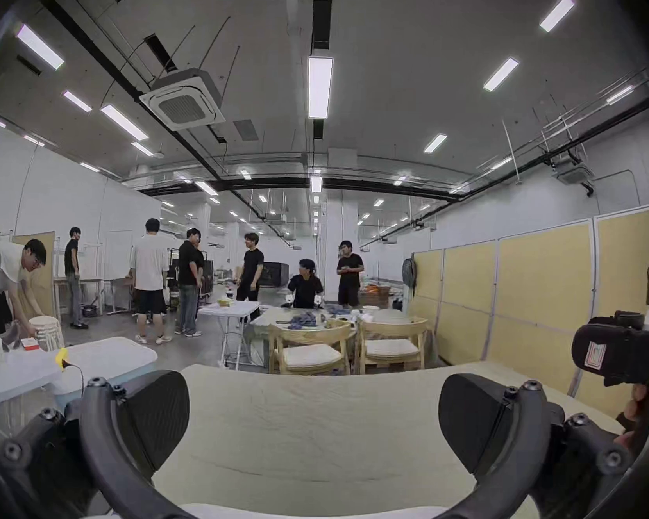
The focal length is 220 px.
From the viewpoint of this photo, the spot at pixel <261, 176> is 6.858 m away.
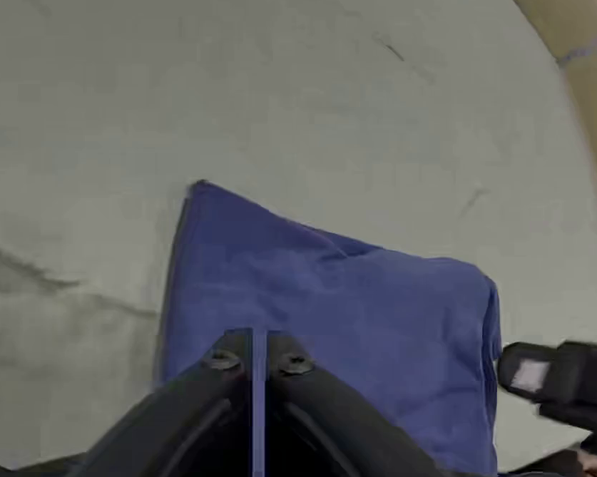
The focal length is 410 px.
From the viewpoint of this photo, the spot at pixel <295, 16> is 0.324 m away.
